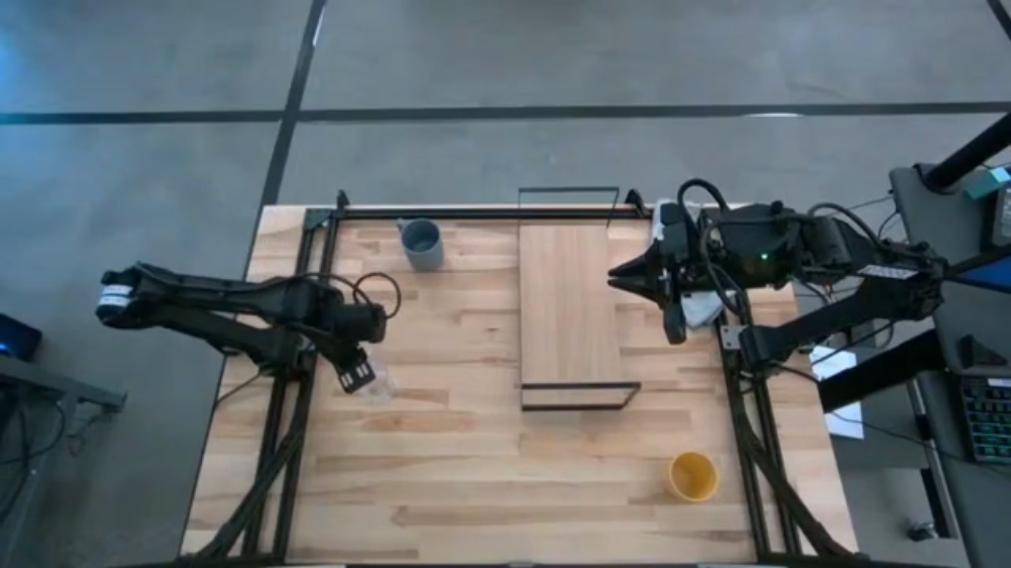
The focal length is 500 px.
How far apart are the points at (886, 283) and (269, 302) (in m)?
0.88
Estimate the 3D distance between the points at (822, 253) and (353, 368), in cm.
69.4
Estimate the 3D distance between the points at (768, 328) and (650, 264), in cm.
37.5
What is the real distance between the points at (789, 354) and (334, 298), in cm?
77.5
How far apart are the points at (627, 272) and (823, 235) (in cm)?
22.7
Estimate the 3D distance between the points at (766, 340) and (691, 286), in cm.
36.6
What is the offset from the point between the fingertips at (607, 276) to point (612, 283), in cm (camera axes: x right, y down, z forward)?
0.4, 0.9, -1.0
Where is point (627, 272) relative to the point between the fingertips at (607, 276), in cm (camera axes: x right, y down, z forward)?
2.7, -0.6, -0.4
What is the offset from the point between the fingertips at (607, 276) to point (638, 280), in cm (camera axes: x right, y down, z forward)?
3.3, 0.5, -3.6
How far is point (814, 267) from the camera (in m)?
0.55
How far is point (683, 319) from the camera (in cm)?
58.6
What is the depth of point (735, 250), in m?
0.55
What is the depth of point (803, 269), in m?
0.54
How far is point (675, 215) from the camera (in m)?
0.66
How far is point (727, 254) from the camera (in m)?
0.60
